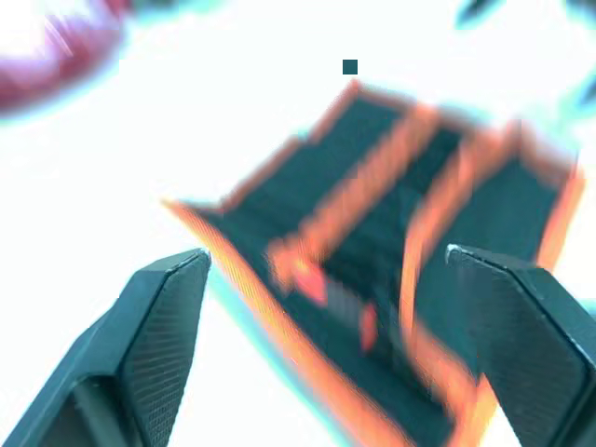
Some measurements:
Determine whether the spot at pixel (545, 311) or the spot at pixel (240, 388) is closer to the camera.
(A) the spot at pixel (240, 388)
(B) the spot at pixel (545, 311)
Answer:
(B)
Using depth, how far is the spot at pixel (576, 152) from the spot at pixel (355, 82)?
(A) 13.5 cm
(B) 23.8 cm
(C) 7.7 cm
(D) 41.9 cm
Answer:
(A)
Give me the range from the camera to the spot at pixel (538, 364).
(A) 12.9 cm
(B) 25.8 cm
(C) 6.4 cm
(D) 51.6 cm
Answer:
(C)
Check which of the spot at pixel (355, 82) and the spot at pixel (576, 152) is farther from the camera.
(A) the spot at pixel (355, 82)
(B) the spot at pixel (576, 152)
Answer:
(A)
Any idea how far the spot at pixel (340, 270) is from the spot at pixel (545, 311)?
(A) 19.8 cm
(B) 10.1 cm
(C) 2.6 cm
(D) 5.2 cm
Answer:
(B)
From this vantage point, how far off is the spot at pixel (340, 270)?
(A) 16.1 cm
(B) 32.8 cm
Answer:
(A)
